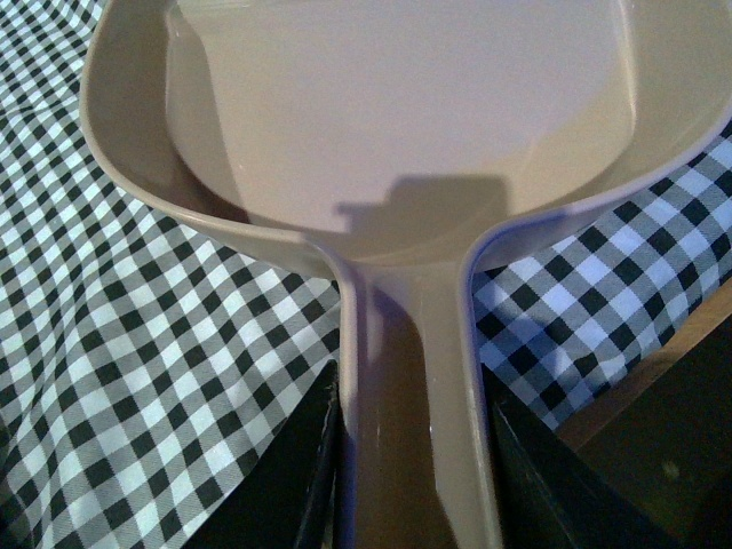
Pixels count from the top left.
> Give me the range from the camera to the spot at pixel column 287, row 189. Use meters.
Approximately 0.180 m
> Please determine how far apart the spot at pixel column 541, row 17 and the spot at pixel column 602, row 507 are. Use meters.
Approximately 0.187 m
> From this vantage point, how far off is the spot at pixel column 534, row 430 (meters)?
Approximately 0.077 m
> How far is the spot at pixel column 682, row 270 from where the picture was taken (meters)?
Approximately 0.197 m
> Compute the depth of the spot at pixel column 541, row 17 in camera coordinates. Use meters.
Approximately 0.183 m
